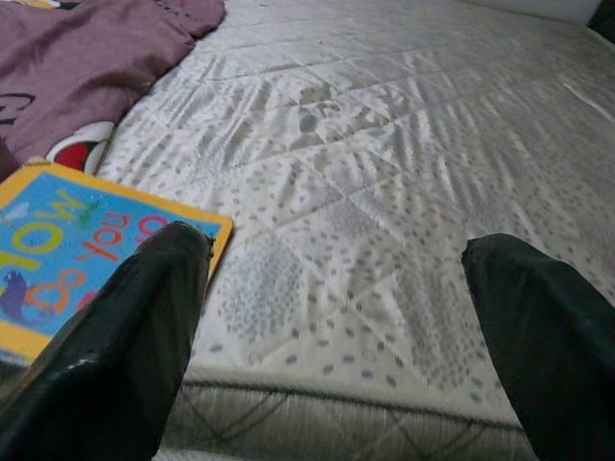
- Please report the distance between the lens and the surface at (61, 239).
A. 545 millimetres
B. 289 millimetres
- B
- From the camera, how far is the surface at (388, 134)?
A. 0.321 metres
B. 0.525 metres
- B
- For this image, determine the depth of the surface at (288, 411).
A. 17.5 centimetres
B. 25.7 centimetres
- B
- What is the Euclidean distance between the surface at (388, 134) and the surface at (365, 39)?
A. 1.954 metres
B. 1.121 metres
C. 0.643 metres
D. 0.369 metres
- D
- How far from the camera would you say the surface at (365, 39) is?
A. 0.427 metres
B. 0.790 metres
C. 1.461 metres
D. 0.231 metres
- B
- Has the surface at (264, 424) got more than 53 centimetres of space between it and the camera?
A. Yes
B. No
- B
